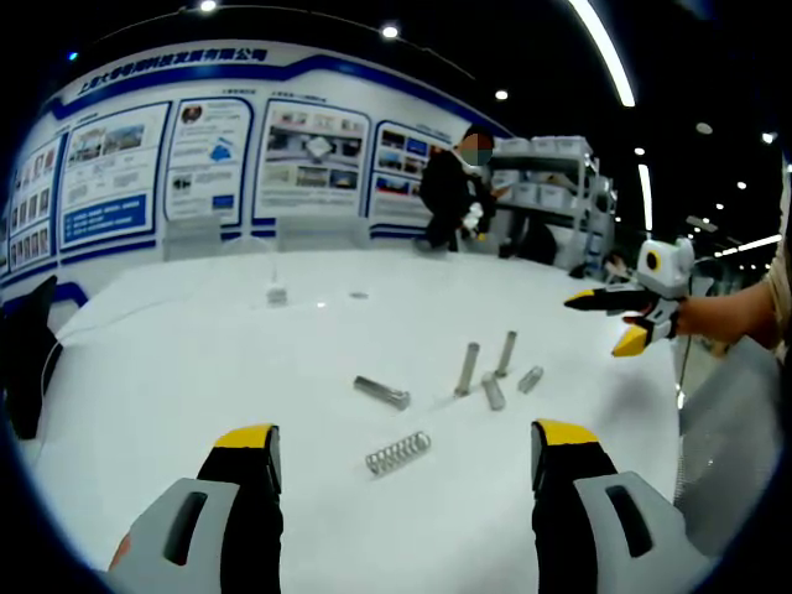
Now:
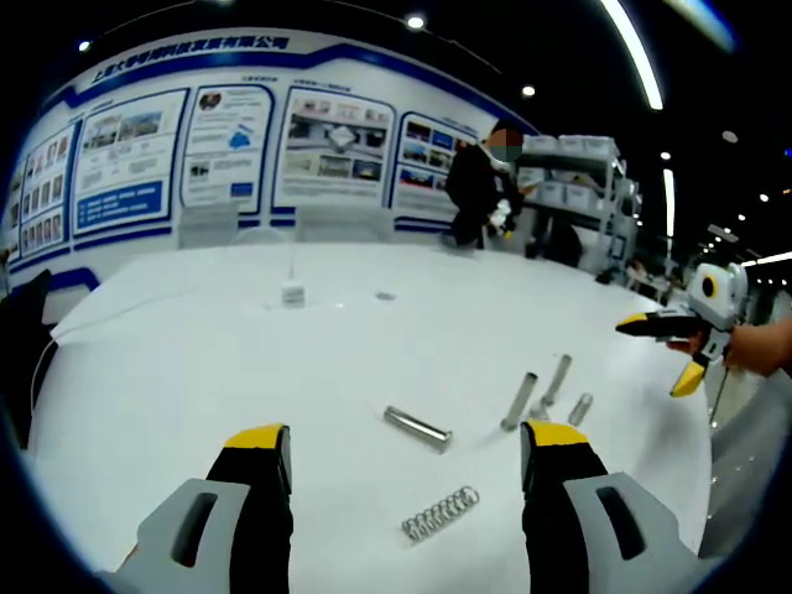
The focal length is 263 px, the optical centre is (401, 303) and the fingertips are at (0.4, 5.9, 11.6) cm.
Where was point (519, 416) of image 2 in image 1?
[469, 384]
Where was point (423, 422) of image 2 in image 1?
[385, 386]
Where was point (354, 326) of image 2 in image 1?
[331, 319]
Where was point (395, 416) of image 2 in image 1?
[362, 383]
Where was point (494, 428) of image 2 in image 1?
[449, 394]
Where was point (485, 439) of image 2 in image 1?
[440, 402]
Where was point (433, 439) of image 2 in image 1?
[393, 400]
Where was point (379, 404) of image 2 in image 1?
[350, 377]
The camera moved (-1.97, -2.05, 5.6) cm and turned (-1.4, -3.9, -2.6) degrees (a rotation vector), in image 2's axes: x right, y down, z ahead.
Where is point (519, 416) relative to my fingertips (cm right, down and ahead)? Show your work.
Match in image 1: (469, 384)
Lens distortion: too large to triangulate
Depth by eye ≈ 19.8 cm
Right of the camera ≈ 10.2 cm
Down from the camera ≈ 9.8 cm
From the fingertips = (right, down, depth) - fingertips = (10.2, 9.8, 19.8) - (0.4, 5.9, 11.6) = (9.8, 3.9, 8.2) cm
If I closed now, would that point be between the fingertips? no
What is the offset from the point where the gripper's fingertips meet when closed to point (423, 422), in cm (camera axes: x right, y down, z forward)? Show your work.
Match in image 1: (385, 386)
Lens distortion: too large to triangulate
Depth by eye ≈ 19.5 cm
Right of the camera ≈ 1.8 cm
Down from the camera ≈ 9.5 cm
From the fingertips = (right, down, depth) - fingertips = (1.8, 9.5, 19.5) - (0.4, 5.9, 11.6) = (1.4, 3.6, 7.9) cm
If I closed now, would that point be between the fingertips? no
